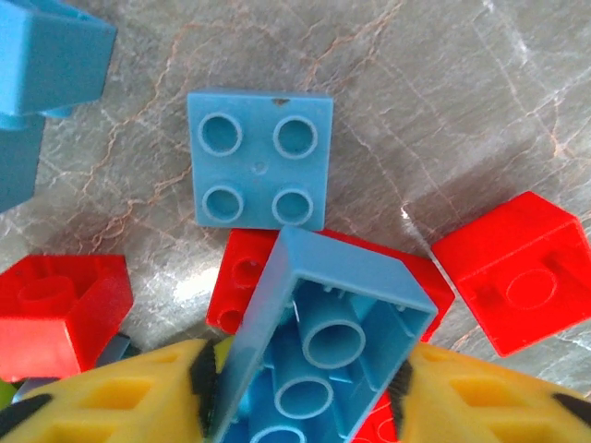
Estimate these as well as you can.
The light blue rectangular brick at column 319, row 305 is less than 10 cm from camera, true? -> Yep
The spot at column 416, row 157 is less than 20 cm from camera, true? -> Yep
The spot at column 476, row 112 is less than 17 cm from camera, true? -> Yep
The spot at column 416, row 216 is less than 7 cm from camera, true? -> Nope
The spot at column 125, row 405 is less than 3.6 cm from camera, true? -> Nope
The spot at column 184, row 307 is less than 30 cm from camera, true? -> Yep
